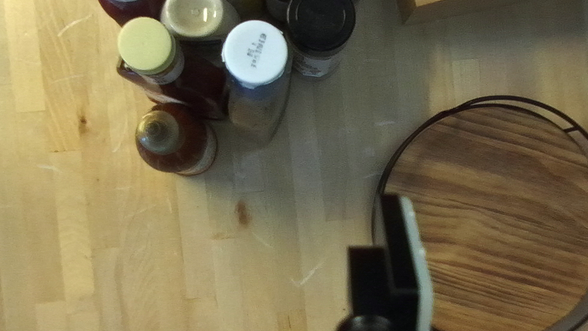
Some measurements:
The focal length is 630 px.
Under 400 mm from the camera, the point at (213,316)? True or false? False.
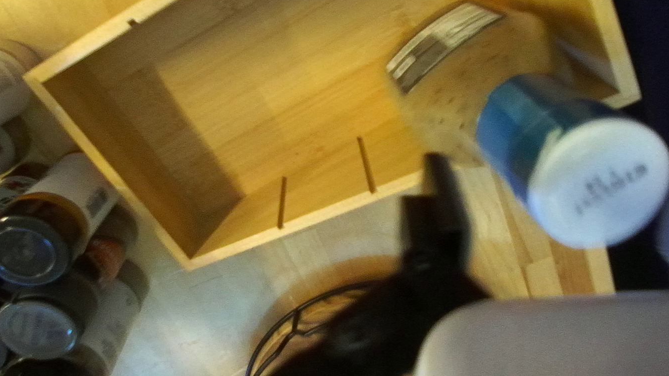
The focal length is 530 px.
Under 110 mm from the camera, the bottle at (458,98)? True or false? False.
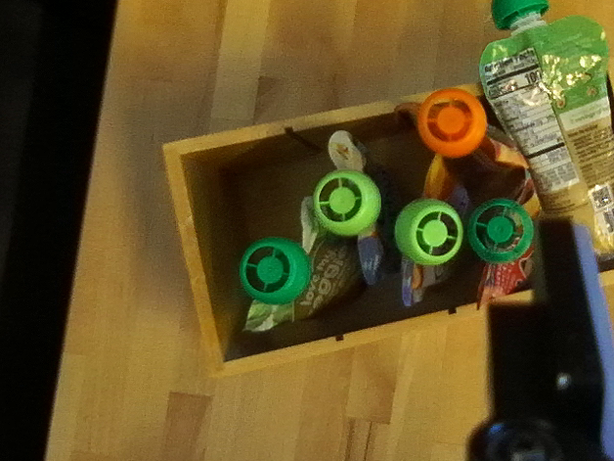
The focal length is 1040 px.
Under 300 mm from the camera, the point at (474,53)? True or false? False.
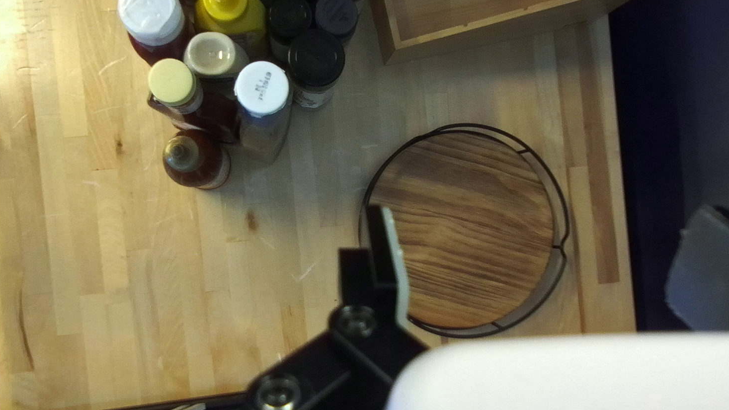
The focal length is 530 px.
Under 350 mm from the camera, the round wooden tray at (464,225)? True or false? False.
